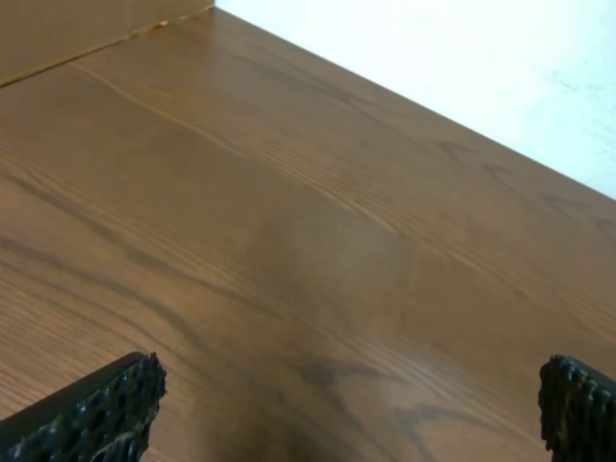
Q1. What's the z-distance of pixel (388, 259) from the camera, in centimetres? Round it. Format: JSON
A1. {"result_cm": 49}

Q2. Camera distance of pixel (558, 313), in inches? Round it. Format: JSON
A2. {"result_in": 19}

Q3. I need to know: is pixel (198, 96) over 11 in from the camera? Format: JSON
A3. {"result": true}

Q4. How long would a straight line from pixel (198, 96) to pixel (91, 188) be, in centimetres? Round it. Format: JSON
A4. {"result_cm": 23}

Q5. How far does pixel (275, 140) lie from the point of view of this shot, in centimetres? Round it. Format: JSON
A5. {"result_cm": 60}

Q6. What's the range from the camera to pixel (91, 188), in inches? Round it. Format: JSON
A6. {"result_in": 19}

